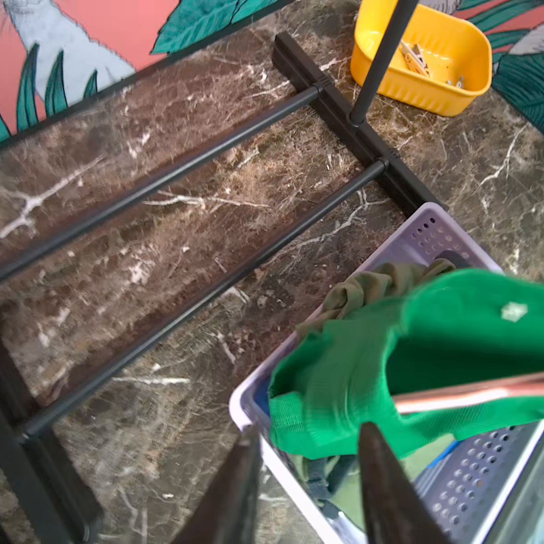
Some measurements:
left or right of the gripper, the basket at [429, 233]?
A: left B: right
B
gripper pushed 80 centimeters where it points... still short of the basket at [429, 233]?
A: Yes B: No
B
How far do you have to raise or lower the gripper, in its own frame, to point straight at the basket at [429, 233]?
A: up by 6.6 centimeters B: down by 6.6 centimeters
B
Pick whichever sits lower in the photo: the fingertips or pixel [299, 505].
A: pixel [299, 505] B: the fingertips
A
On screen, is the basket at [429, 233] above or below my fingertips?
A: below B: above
B
